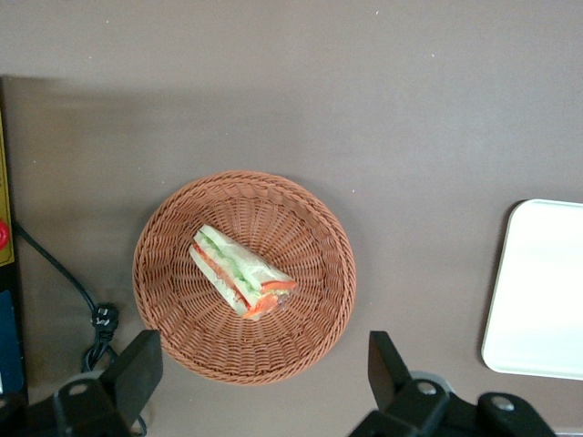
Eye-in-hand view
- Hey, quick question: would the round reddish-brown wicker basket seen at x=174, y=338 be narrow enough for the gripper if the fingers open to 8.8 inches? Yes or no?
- No.
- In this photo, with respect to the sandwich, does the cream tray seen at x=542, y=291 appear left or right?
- Right.
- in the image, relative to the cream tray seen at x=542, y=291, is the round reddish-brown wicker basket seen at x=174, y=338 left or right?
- Left.
